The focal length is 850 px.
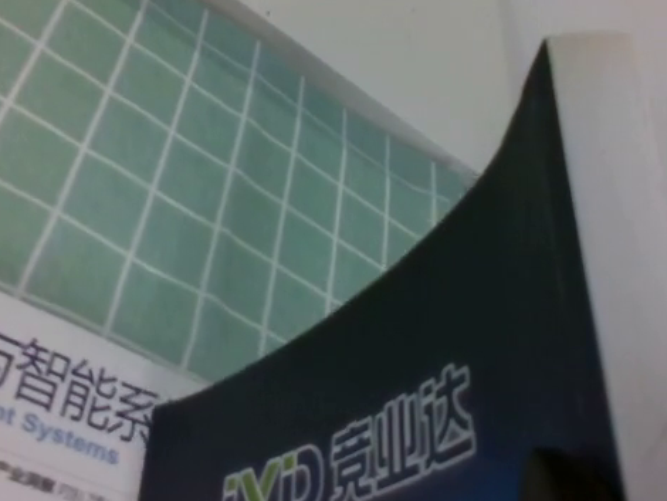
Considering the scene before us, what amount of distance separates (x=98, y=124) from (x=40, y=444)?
0.19 m

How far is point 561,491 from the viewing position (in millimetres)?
98

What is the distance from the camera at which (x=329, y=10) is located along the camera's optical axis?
594 millimetres

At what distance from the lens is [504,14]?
0.66 meters

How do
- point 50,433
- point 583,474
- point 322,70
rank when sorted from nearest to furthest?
1. point 583,474
2. point 50,433
3. point 322,70

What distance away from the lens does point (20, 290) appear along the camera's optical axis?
35.9cm

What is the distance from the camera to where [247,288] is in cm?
45.1

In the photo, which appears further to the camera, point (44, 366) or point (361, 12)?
point (361, 12)

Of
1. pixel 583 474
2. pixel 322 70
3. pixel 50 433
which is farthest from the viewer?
pixel 322 70

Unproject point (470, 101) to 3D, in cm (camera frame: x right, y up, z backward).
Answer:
(10.1, 11.1, -64.7)

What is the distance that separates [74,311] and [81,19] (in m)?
0.20

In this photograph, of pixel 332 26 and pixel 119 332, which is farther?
pixel 332 26

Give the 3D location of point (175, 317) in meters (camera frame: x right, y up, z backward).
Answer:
(-0.076, -0.032, -0.406)

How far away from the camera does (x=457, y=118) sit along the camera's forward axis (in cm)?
64.3

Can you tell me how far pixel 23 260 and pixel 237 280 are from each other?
0.12m

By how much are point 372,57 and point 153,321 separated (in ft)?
0.96

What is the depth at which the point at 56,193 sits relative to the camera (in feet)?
1.32

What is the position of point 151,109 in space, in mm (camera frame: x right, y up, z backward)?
(-103, 80, -481)

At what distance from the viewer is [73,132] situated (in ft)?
1.42

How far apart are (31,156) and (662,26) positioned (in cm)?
42.5

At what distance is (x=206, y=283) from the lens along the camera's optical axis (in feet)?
1.42

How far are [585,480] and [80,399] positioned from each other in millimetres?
282

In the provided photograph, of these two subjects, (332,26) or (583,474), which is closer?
(583,474)
